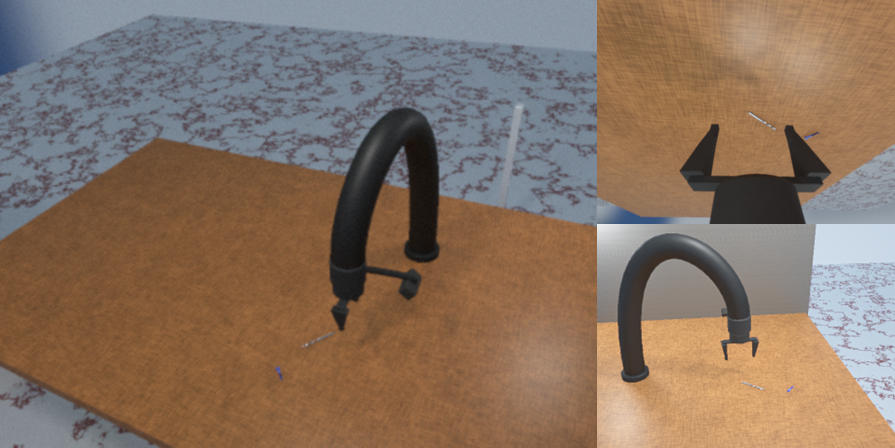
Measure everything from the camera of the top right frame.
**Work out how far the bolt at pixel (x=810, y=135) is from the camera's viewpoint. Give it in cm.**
Roughly 27.3 cm.

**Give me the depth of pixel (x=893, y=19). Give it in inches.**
I'd estimate 5.6 in.

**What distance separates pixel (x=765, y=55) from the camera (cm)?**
Depth: 16.7 cm.

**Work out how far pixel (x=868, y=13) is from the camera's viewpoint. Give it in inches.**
Pixel (x=868, y=13) sits about 5.4 in away.

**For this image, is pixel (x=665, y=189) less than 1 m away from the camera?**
yes

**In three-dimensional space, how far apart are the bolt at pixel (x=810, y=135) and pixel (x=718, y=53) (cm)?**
Close to 24.9 cm.

